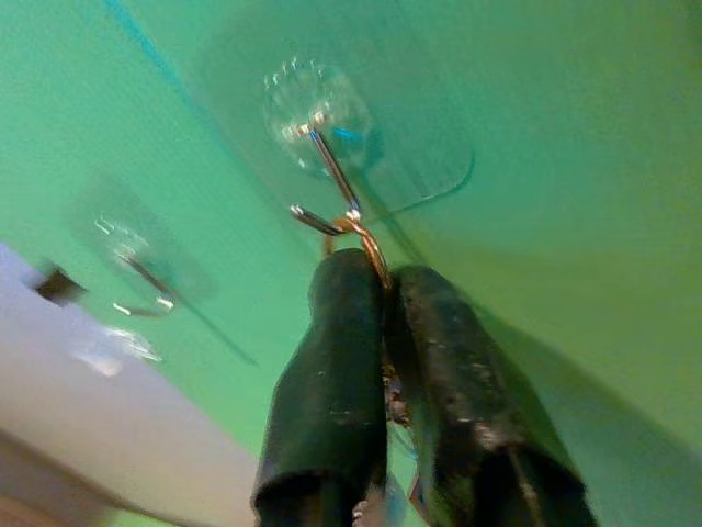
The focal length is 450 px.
<question>What's the depth to the hook seen at (335, 171)? Tell me briefly.</question>
<answer>The camera is 10.3 centimetres from the hook seen at (335, 171).</answer>
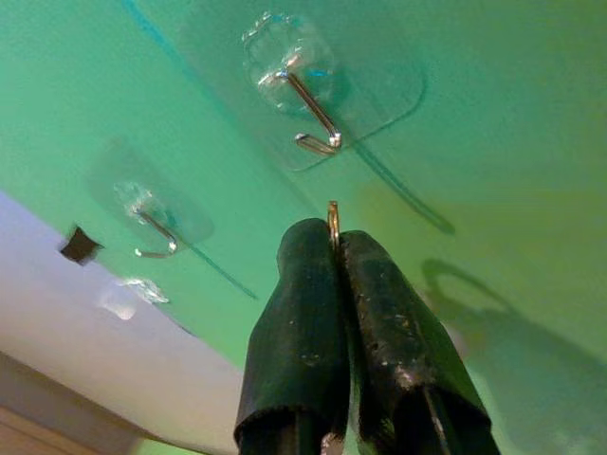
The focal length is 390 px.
<question>What's the depth to the spot at (162, 154)? Tell me briefly.</question>
<answer>The camera is 14.9 centimetres from the spot at (162, 154).</answer>
